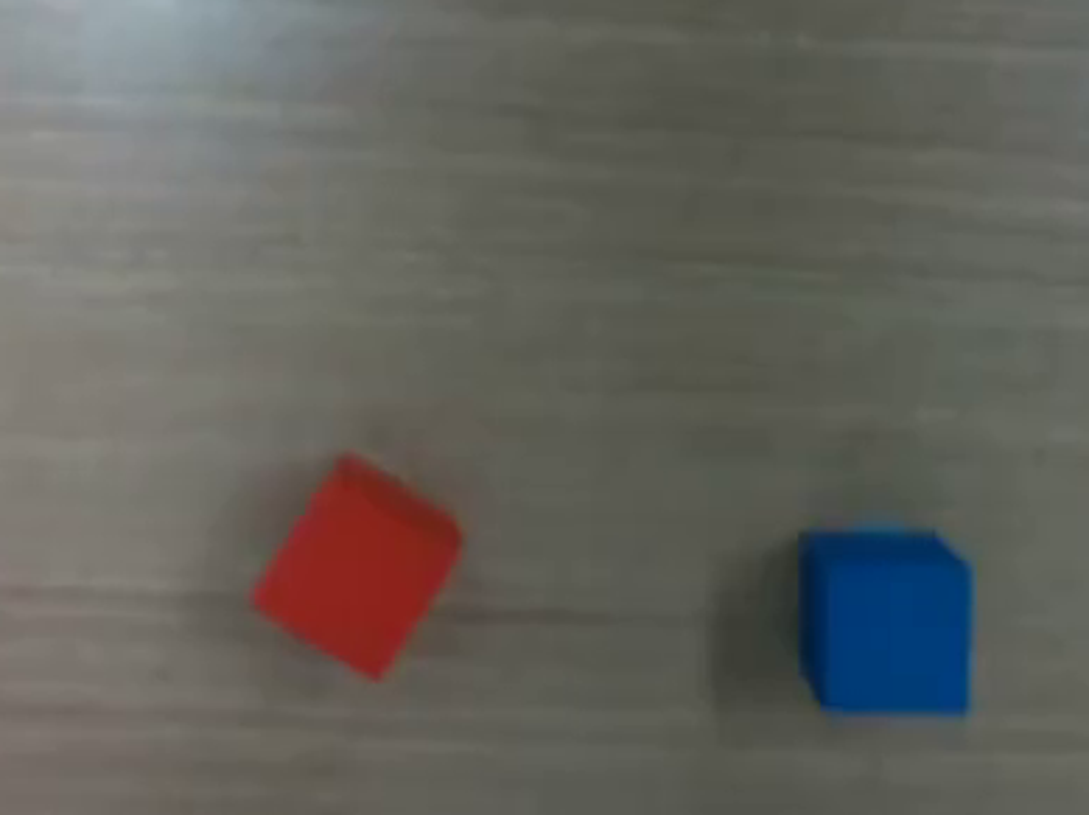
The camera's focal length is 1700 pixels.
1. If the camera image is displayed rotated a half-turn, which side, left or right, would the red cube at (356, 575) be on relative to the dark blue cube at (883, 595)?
Right
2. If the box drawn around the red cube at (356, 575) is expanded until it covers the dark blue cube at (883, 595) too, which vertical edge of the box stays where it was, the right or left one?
Left
